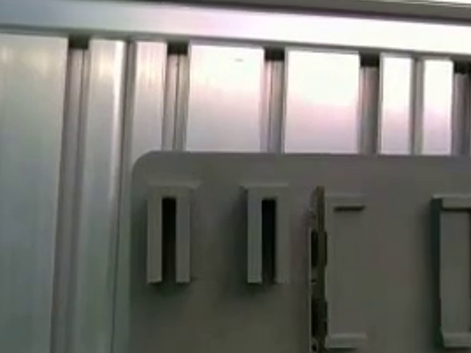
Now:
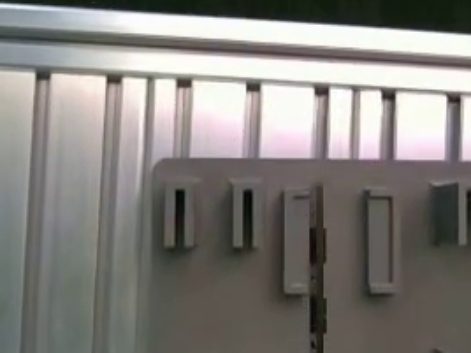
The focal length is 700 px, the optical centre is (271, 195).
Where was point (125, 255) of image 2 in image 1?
[93, 292]
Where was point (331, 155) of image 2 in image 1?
[384, 149]
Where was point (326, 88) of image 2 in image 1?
[376, 56]
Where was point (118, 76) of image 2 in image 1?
[84, 38]
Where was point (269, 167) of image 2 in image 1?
[298, 166]
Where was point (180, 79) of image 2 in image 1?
[171, 43]
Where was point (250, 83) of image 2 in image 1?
[270, 48]
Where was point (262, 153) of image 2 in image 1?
[288, 146]
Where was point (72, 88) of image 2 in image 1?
[20, 55]
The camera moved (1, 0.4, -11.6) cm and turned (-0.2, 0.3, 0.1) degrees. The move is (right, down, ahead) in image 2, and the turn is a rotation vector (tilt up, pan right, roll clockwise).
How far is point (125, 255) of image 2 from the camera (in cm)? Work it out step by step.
Match in image 1: (93, 292)
Lens distortion: small
With the camera's turn undone = (93, 292) rotated by (0.2, -0.3, -0.1) degrees = (89, 290)
Disparity in x = 89 - 125 = -36 px
Pixels from centre = 89 - 271 = -182 px
Depth = (focal length * move right - pixels from centre * move ahead) / disparity = (700 * 1 - (-182) * (-11.6)) / (-36) = (700 - 2111.2) / (-36) = -1411.2 / (-36) = 39.2 cm
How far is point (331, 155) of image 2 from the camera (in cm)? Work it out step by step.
Match in image 1: (384, 149)
Lens distortion: small
With the camera's turn undone = (384, 149) rotated by (0.2, -0.3, -0.1) degrees = (380, 146)
Disparity in x = 380 - 331 = 49 px
Pixels from centre = 380 - 271 = 109 px
Depth = (focal length * move right - pixels from centre * move ahead) / disparity = (700 * 1 - 109 * (-11.6)) / 49 = (700 - (-1264.4)) / 49 = 1964.4 / 49 = 40.1 cm
